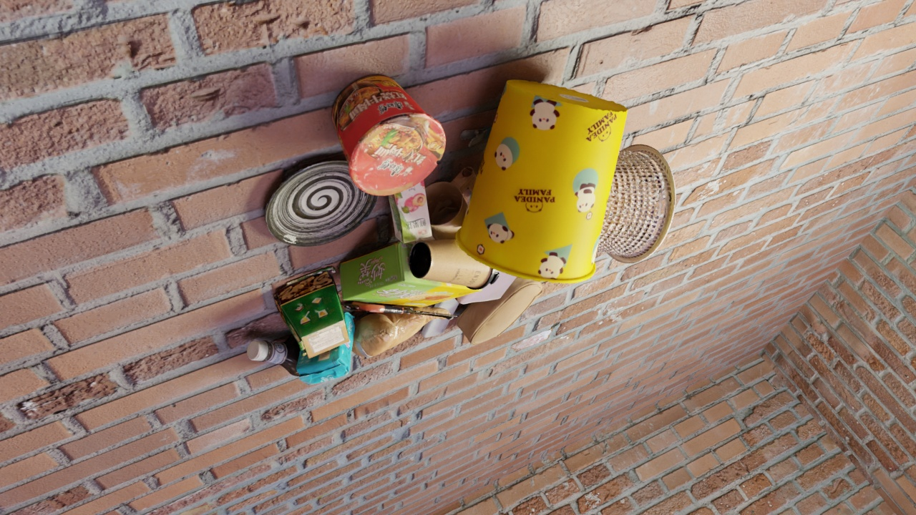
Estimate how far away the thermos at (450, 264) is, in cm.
108.0
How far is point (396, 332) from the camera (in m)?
1.27
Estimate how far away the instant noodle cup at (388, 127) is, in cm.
88.6
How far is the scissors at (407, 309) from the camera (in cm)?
121.0
